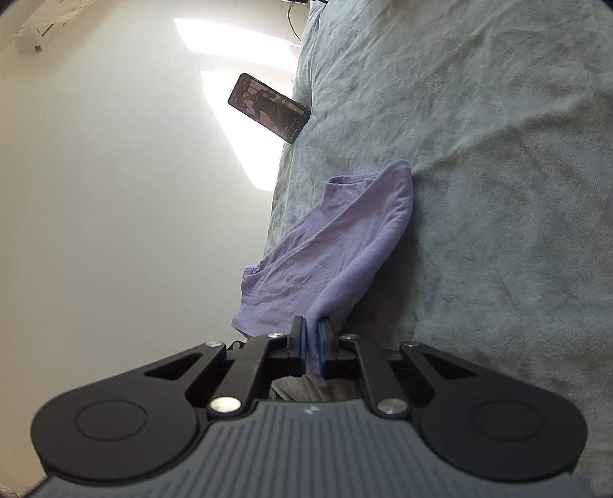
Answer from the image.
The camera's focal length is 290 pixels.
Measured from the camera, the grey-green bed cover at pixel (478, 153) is 13.5 centimeters away.
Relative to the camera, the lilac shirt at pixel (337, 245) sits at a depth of 26.4 centimeters.
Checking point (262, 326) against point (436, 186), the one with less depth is point (436, 186).
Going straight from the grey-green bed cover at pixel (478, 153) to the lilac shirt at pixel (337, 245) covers 15.5 centimeters.
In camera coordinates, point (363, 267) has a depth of 16.0 centimeters.
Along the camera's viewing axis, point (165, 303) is 101.1 centimeters out.
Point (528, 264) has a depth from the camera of 9.6 centimeters.
